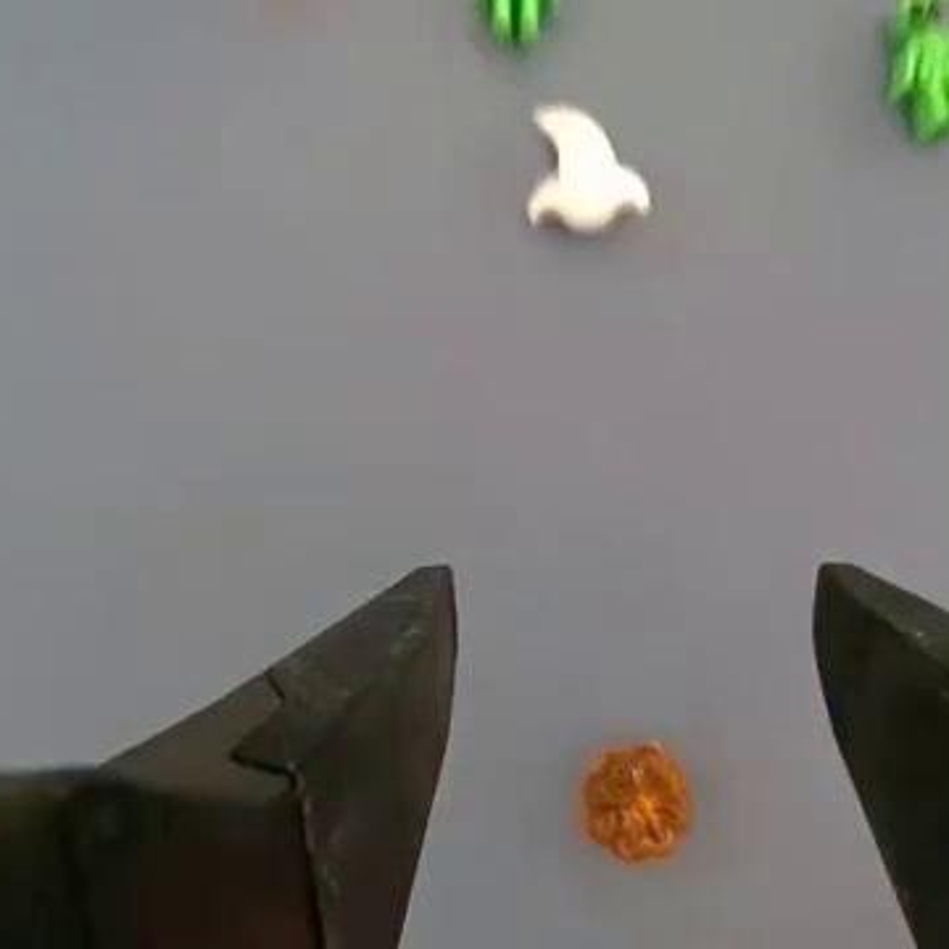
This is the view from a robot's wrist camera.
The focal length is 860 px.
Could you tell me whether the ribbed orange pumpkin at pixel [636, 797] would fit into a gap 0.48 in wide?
nope
